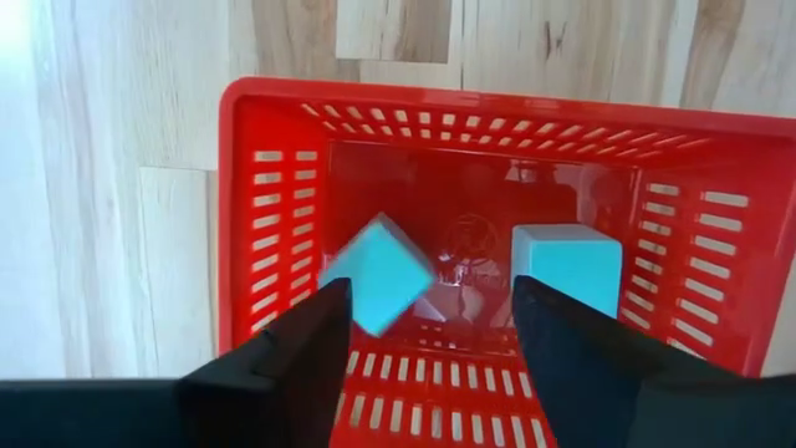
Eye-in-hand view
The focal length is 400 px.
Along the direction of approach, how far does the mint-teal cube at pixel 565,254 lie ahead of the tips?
2.3 centimeters.

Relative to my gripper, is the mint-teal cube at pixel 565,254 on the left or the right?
Right.

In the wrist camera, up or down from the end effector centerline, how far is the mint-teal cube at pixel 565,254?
Up by 0.3 centimeters.

